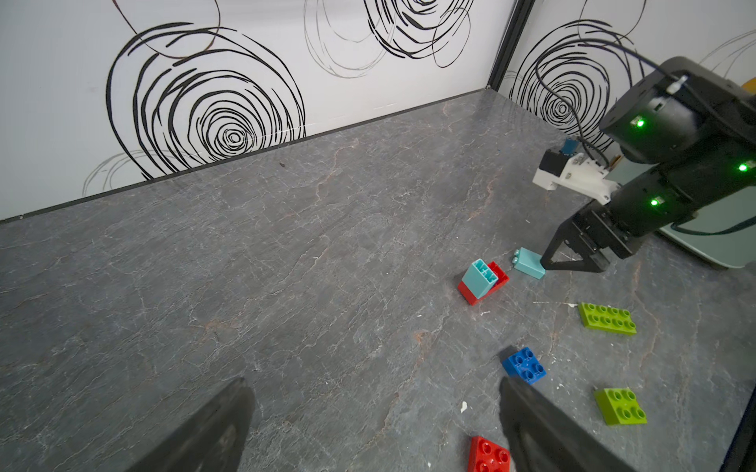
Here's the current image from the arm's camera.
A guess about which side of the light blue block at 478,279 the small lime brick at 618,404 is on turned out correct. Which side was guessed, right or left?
right
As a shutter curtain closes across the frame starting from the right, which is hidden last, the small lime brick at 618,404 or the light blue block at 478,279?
the light blue block
